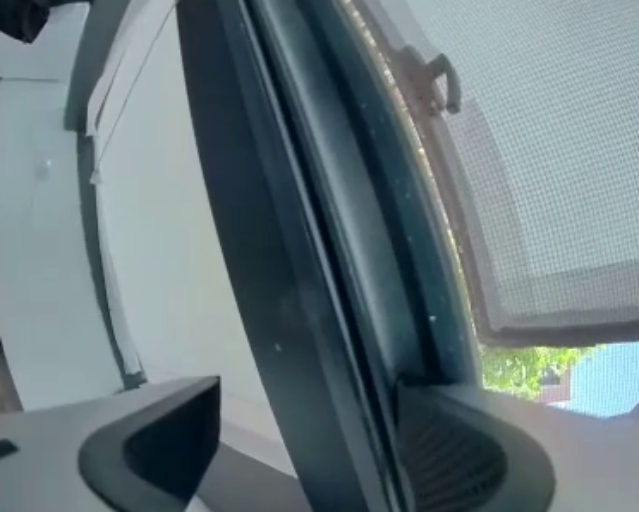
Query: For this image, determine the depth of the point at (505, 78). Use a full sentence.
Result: Relative to the camera, the point at (505, 78) sits at a depth of 258mm.
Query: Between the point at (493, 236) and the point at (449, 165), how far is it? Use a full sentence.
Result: The distance separating the point at (449, 165) and the point at (493, 236) is roughly 118mm.
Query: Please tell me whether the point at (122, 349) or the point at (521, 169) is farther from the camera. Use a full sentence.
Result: For the point at (122, 349) versus the point at (521, 169), the deeper object is the point at (122, 349).
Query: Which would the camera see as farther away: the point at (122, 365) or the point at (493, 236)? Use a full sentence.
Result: Measured from the camera, the farther of the point at (122, 365) and the point at (493, 236) is the point at (122, 365).
